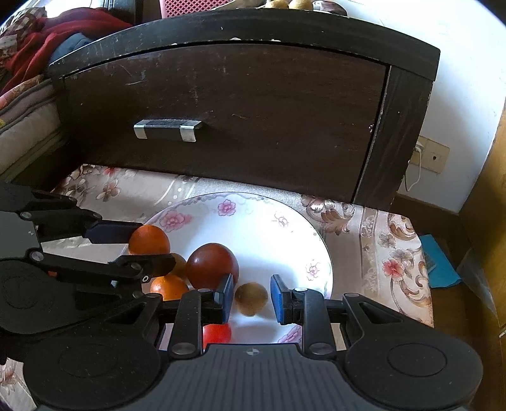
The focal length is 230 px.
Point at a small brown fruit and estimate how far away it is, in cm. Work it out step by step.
Location: (251, 298)
Edges: (245, 283), (257, 313)
Size in the image = sqrt((257 - 245)**2 + (313 - 283)**2) = 32 px
True size ~ 2.6 cm
Depth = focal length * true size / size in the image = 230 * 2.6 / 32 = 18.7 cm
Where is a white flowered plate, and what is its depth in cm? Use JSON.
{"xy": [272, 231], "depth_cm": 22.8}
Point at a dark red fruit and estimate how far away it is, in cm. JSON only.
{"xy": [212, 266], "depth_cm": 17.2}
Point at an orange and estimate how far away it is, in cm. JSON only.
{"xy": [149, 239], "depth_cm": 16.8}
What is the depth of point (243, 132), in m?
0.241
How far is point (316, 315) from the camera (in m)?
0.075
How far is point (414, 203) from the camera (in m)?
0.610
